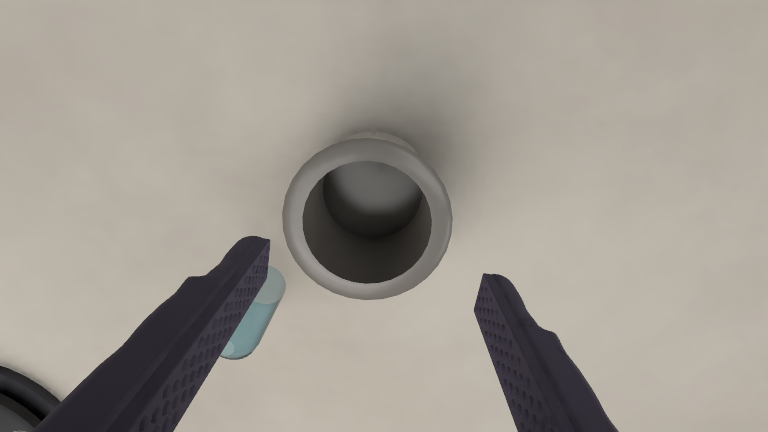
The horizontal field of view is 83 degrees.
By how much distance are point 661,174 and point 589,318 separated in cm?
12.7

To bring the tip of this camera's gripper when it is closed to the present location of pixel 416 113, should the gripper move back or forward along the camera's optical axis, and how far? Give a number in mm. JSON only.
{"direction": "forward", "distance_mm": 146}

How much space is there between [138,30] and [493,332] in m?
0.307

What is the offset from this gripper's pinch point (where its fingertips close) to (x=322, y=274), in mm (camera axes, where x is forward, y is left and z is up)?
(90, 33, -12)

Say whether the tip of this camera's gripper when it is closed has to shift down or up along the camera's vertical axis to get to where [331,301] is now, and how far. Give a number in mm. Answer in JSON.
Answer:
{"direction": "down", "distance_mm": 48}

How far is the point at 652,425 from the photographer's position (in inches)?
15.43

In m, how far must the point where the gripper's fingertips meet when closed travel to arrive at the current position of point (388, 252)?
0.132

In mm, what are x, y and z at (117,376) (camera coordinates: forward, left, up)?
(84, 51, -31)

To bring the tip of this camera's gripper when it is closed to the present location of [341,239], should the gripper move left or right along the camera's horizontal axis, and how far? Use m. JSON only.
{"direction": "left", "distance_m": 0.027}

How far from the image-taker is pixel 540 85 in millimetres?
305

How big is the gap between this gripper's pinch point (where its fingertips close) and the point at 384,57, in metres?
0.190

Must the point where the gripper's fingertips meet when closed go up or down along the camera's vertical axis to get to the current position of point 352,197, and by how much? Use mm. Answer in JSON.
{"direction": "up", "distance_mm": 37}

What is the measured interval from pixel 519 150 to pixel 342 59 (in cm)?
14.4

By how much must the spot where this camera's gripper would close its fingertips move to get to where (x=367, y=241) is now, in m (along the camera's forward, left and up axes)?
(0.158, 0.009, 0.004)

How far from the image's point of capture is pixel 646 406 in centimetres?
38.6

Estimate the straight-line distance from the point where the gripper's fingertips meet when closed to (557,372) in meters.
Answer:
0.076

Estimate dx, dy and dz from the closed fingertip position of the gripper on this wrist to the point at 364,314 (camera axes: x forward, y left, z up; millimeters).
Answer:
(196, 13, -60)

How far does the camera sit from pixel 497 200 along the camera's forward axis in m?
0.331

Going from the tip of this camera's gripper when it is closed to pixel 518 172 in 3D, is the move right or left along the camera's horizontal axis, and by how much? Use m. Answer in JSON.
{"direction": "right", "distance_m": 0.104}

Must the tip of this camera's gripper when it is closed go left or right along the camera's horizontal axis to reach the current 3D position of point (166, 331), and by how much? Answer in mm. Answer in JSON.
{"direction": "left", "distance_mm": 46}
